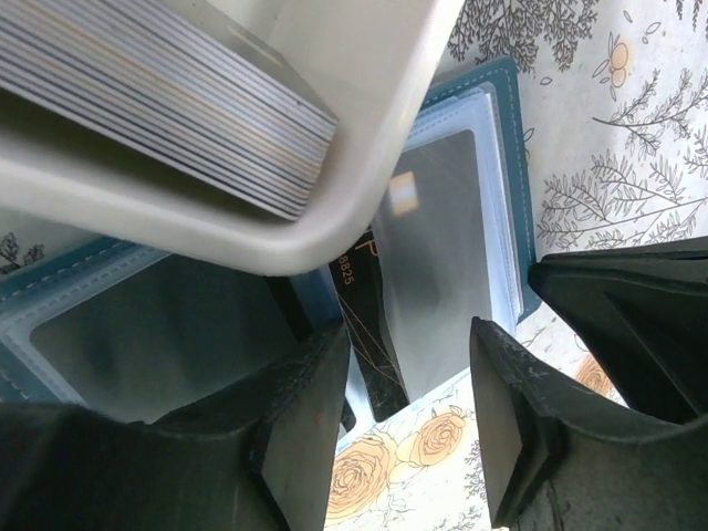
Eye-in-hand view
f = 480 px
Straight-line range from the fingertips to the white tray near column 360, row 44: 91 millimetres.
